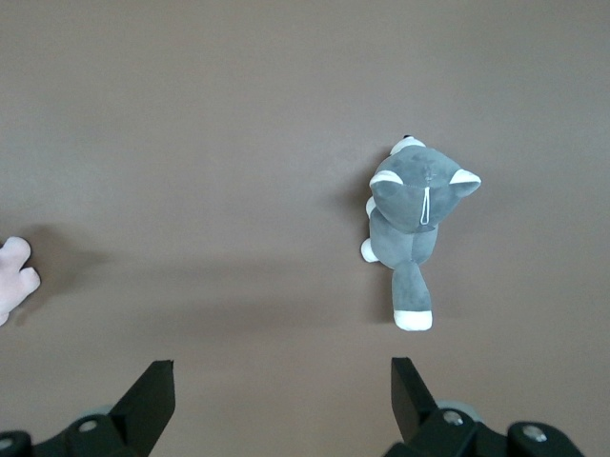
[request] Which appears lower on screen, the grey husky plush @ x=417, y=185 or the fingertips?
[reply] the fingertips
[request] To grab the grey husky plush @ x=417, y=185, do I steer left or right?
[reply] right
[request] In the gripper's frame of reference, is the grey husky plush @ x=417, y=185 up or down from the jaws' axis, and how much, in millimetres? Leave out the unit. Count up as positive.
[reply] 81
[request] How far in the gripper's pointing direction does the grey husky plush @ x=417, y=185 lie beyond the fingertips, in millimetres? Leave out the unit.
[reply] 306
